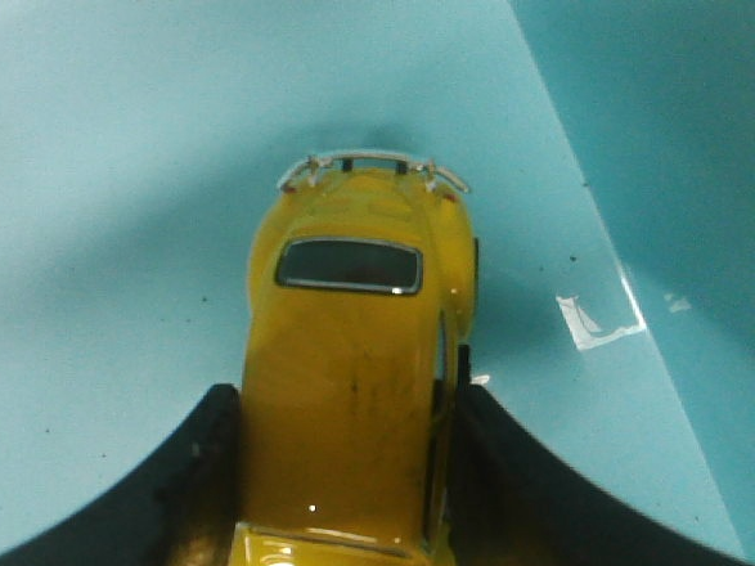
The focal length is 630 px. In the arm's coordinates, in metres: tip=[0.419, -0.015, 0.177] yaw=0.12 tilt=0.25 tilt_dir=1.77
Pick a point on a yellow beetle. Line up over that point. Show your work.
Yellow beetle: at (350, 387)
Where the gripper would land: (342, 463)
Gap right in the image ≈ 0.000 m
Gap up in the image ≈ 0.017 m
Image right, in the arm's axes = (cos(yaw), sin(yaw)) = (cos(0.12), sin(0.12)) = (0.993, 0.120)
Image up, in the arm's axes = (-sin(yaw), cos(yaw)) = (-0.120, 0.993)
Move = gap right × image right + gap up × image up = 0.000 × (0.993, 0.120) + 0.017 × (-0.120, 0.993) = (-0.002, 0.017) m
Goal = tip + move = (0.419, -0.015) + (-0.002, 0.017) = (0.417, 0.002) m
Length of the move = √((-0.002)² + 0.017²) = 0.017 m
Lined up before the move (within 0.02 m)? 0.017 < 0.02, so yes
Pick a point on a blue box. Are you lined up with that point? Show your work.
Blue box: at (88, 193)
Where the gripper would land: (342, 463)
Gap right in the image ≈ -0.069 m
Gap up in the image ≈ 0.048 m
Image right, in the arm's axes = (cos(yaw), sin(yaw)) = (cos(0.12), sin(0.12)) = (0.993, 0.120)
Image up, in the arm's axes = (-sin(yaw), cos(yaw)) = (-0.120, 0.993)
Move = gap right × image right + gap up × image up = -0.069 × (0.993, 0.120) + 0.048 × (-0.120, 0.993) = (-0.074, 0.039) m
Goal = tip + move = (0.419, -0.015) + (-0.074, 0.039) = (0.345, 0.024) m
Length of the move = √((-0.074)² + 0.039²) = 0.084 m
Lined up (within 0.02 m)? 0.084 ≥ 0.02, so no
